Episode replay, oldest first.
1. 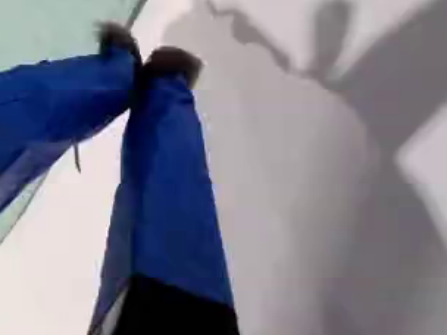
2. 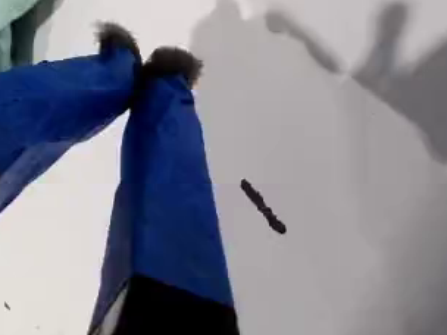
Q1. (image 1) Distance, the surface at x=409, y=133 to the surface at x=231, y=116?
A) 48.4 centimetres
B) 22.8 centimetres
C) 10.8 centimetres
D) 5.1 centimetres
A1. D

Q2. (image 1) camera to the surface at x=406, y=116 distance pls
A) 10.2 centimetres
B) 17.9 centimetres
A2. B

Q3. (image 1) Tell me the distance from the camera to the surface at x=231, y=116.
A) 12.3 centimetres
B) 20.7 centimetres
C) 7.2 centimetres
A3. B

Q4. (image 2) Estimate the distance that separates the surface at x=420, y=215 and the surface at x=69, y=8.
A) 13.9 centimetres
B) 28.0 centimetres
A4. A

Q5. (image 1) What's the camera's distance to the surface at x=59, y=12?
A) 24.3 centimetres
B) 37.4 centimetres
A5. A

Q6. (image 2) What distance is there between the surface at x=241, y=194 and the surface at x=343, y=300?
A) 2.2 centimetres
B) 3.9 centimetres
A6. B

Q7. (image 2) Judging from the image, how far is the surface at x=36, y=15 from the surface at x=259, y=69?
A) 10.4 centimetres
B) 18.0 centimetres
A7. A

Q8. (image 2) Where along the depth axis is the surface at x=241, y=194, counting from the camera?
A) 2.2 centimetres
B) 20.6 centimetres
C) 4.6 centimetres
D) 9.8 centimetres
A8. B

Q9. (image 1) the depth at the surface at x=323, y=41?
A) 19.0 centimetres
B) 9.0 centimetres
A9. A

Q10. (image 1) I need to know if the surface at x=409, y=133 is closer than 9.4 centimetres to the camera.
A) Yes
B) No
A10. B

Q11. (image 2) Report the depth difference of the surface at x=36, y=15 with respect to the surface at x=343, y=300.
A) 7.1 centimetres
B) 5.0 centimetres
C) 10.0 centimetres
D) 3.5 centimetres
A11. A

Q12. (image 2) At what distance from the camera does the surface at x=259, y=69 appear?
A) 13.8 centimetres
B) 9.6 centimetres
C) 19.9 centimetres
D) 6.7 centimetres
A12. C

